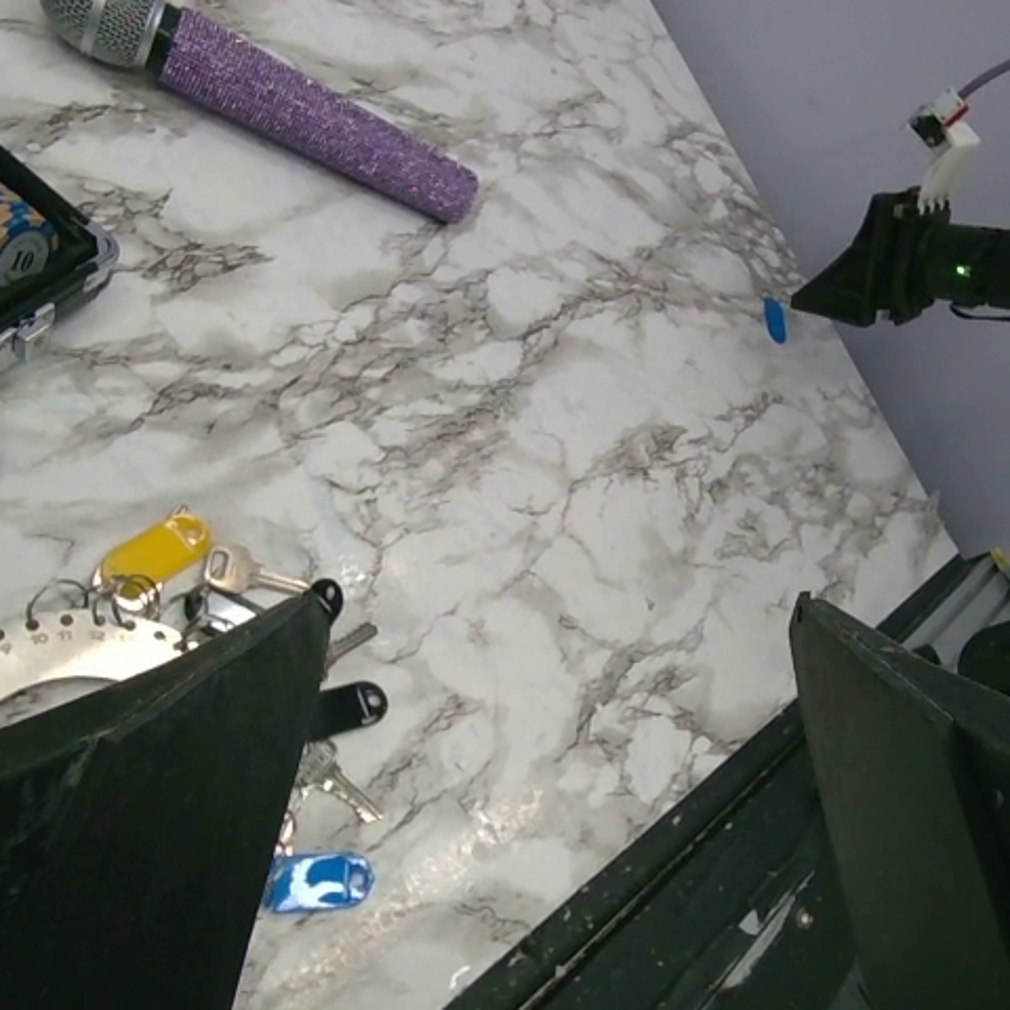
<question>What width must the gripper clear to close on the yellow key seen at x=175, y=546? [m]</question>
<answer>0.023 m</answer>
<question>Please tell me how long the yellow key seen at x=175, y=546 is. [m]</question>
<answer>0.049 m</answer>
